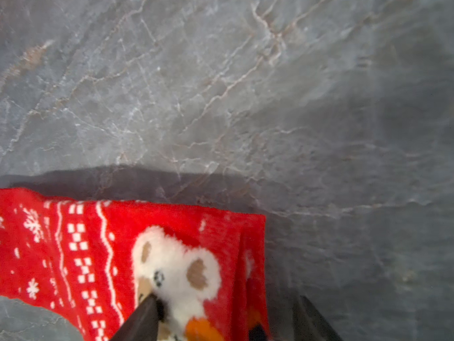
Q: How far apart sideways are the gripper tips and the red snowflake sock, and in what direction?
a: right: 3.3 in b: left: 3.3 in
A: b
